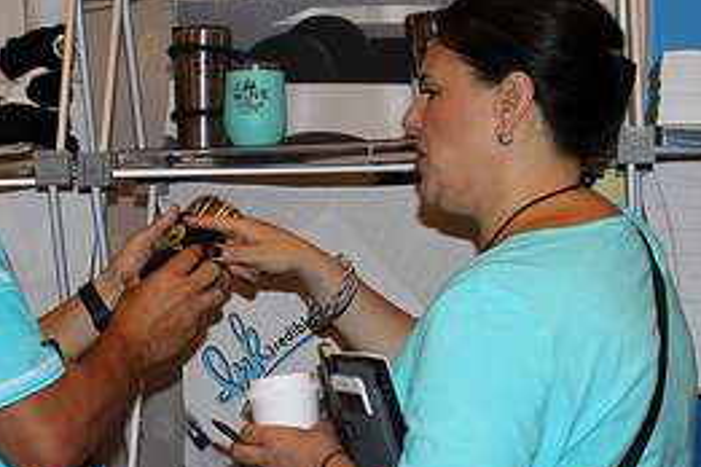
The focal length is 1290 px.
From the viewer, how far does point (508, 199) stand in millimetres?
1503

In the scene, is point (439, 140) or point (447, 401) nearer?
point (447, 401)

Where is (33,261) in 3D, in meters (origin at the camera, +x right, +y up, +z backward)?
(-0.60, -0.05, -2.39)

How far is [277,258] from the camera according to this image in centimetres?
199

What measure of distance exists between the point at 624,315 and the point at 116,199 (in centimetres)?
191

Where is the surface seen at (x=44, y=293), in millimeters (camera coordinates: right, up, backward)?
(-574, -113, -2375)

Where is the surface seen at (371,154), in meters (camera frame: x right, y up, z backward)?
(0.03, 0.13, -2.10)

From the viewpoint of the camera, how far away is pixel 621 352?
1.33 meters

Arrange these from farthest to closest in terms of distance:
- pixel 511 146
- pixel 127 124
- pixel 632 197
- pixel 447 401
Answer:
pixel 127 124 > pixel 632 197 > pixel 511 146 > pixel 447 401

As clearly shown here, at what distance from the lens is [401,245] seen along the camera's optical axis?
240cm

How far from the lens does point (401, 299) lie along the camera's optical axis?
93.7 inches

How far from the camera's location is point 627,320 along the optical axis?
1348mm

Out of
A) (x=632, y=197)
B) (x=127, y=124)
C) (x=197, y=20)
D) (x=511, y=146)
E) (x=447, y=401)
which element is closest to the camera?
(x=447, y=401)

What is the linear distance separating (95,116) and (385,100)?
61 cm

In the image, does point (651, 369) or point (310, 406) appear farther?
point (310, 406)

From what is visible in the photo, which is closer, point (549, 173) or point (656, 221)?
point (549, 173)

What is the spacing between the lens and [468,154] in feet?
4.99

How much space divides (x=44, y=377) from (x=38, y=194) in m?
1.06

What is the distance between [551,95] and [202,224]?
2.37 feet

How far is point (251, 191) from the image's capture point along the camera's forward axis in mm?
2441

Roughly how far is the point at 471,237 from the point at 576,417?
109 cm

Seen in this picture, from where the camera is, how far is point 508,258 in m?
1.34

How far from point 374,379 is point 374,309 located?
55 centimetres
